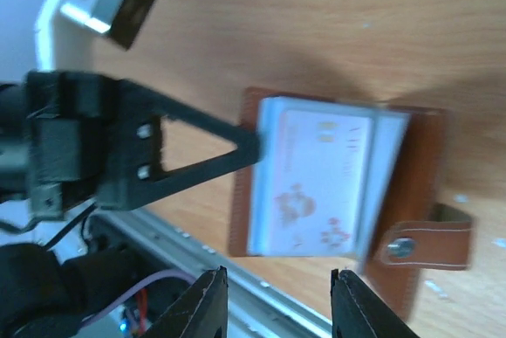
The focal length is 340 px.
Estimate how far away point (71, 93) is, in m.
0.15
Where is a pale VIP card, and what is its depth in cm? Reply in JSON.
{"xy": [320, 148], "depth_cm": 20.1}
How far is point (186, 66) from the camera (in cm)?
32.1
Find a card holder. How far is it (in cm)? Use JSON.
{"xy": [421, 233], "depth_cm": 14.5}
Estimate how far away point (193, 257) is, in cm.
34.6
